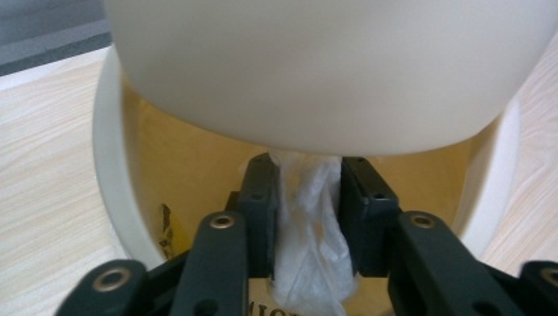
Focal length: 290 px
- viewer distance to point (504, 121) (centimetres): 7.3
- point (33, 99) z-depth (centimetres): 27.5
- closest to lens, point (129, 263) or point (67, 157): point (129, 263)
